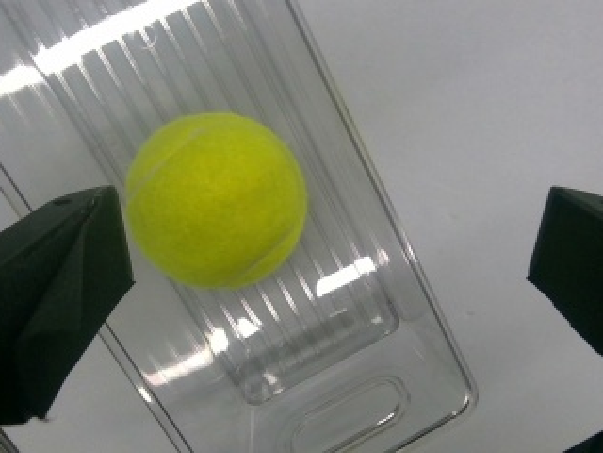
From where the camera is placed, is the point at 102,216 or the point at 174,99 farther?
the point at 174,99

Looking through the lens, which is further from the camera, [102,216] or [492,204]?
[492,204]

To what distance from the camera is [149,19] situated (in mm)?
180

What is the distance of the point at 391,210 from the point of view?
206 millimetres

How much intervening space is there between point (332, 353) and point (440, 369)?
6.3 centimetres

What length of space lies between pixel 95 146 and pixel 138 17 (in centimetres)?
6.0

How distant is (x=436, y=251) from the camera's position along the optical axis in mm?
213

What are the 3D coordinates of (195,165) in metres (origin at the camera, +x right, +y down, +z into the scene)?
(-0.034, -0.020, 0.131)

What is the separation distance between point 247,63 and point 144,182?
8.4cm

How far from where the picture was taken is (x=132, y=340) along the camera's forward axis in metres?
0.203

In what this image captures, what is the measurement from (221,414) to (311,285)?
0.273ft

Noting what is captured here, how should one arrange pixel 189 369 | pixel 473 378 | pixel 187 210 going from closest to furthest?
pixel 187 210 < pixel 189 369 < pixel 473 378

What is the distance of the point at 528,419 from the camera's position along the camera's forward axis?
23.8 centimetres

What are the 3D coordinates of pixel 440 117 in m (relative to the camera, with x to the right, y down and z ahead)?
(0.069, -0.054, 0.202)

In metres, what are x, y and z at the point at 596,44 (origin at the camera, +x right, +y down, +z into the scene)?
(0.152, -0.094, 0.204)

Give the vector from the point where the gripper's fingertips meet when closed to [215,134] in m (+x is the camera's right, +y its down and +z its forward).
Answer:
(-0.035, -0.025, 0.026)

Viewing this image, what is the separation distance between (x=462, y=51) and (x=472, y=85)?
0.056 feet

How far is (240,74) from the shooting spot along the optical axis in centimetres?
18.8

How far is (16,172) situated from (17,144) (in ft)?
0.042

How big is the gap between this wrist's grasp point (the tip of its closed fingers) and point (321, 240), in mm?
98

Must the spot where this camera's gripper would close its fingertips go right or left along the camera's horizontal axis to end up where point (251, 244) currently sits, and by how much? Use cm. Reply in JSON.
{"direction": "left", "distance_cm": 2.4}

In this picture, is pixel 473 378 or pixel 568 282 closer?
pixel 568 282

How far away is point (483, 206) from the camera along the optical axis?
212 mm

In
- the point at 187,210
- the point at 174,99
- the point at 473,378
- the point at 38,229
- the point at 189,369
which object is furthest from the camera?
the point at 473,378

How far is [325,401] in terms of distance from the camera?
215 mm

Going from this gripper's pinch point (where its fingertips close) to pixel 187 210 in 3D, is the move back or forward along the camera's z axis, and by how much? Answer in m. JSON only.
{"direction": "forward", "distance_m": 0.024}

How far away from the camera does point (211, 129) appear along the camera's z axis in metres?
0.135
